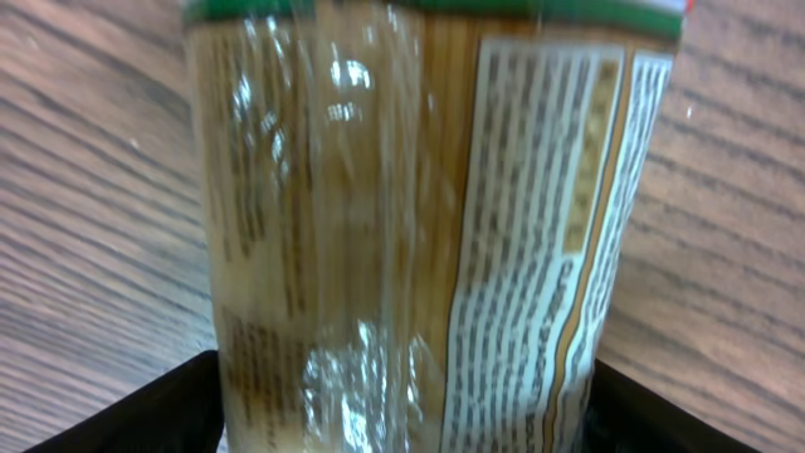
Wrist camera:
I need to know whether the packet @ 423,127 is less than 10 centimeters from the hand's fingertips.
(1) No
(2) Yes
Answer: 2
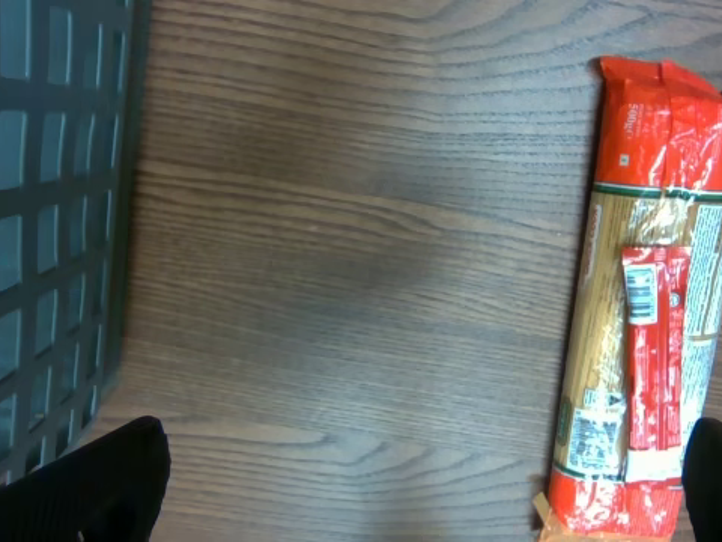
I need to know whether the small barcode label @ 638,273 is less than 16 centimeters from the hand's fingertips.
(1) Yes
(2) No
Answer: 2
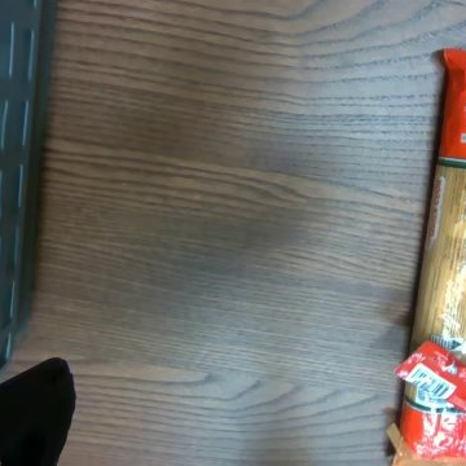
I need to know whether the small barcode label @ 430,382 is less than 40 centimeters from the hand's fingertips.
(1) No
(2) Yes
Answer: 2
